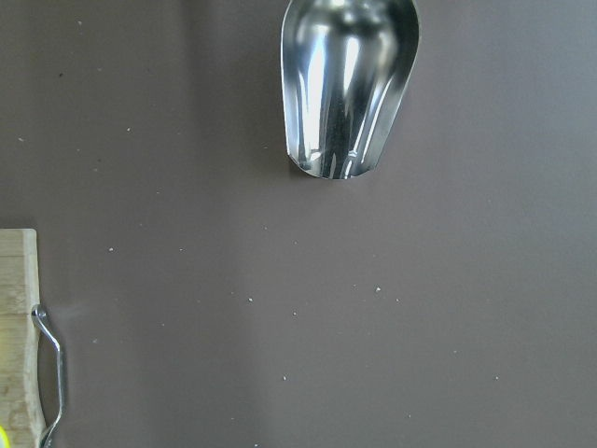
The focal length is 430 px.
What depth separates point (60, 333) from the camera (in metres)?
0.344

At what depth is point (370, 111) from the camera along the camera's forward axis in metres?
0.317

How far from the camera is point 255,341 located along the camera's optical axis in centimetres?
34.5

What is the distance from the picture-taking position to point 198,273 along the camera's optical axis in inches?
13.52

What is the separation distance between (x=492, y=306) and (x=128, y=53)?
351mm

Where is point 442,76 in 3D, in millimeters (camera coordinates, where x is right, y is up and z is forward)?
(113, 116, 340)

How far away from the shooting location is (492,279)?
0.345m

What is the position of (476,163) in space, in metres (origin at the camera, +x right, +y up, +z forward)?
(0.140, 0.047, 0.342)

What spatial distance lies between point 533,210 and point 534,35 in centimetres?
13.8

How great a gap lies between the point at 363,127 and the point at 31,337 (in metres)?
0.299

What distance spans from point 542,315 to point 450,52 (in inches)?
8.76

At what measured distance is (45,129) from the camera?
0.339 m

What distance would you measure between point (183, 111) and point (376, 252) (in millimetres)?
189

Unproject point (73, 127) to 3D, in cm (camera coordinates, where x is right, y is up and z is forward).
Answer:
(-17.8, 7.5, 34.0)

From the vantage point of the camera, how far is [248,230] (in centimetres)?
34.3

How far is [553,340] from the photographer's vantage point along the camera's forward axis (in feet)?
1.138

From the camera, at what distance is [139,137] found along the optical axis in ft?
1.116
